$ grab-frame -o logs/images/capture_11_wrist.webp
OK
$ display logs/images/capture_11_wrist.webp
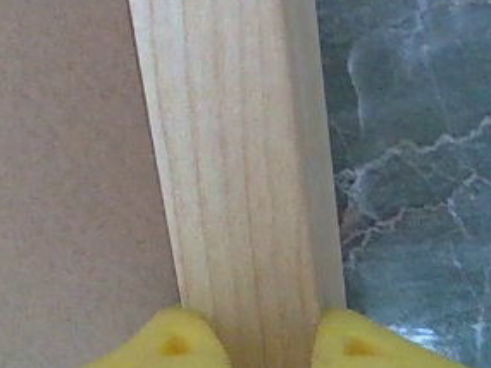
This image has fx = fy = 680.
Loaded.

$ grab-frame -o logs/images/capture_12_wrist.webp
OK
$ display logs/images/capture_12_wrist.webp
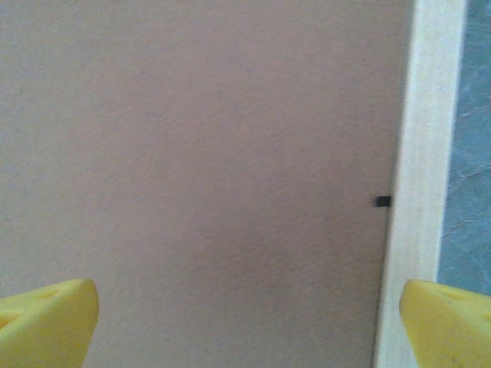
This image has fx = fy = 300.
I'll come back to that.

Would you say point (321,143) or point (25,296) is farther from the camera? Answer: Point (321,143)
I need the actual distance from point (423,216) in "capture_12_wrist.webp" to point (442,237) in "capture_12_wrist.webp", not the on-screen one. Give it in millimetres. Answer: Around 15 mm
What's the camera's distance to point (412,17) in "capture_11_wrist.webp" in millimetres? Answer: Around 95 mm
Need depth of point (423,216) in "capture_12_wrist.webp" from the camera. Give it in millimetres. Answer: Around 133 mm
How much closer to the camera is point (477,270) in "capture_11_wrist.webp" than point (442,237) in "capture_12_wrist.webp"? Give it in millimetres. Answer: 28 mm
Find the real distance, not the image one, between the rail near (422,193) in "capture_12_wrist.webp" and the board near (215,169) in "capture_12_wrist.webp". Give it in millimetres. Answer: Around 98 mm
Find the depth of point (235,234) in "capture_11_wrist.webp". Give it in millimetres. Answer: Around 88 mm
